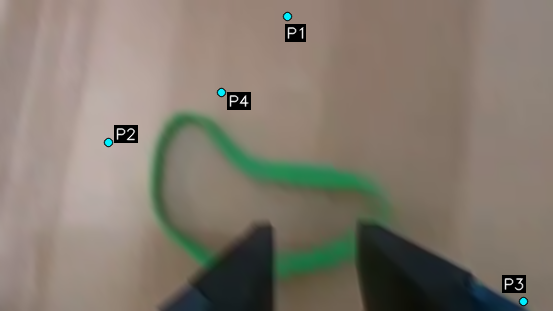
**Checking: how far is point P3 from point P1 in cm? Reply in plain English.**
Estimated: 12.1 cm.

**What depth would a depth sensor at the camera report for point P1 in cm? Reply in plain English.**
14.6 cm.

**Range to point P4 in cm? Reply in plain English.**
Its depth is about 14.0 cm.

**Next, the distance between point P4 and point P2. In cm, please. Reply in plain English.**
About 3.6 cm, straight-line.

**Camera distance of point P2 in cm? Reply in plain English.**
Roughly 13.3 cm.

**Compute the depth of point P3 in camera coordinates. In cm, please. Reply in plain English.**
15.2 cm, roughly.

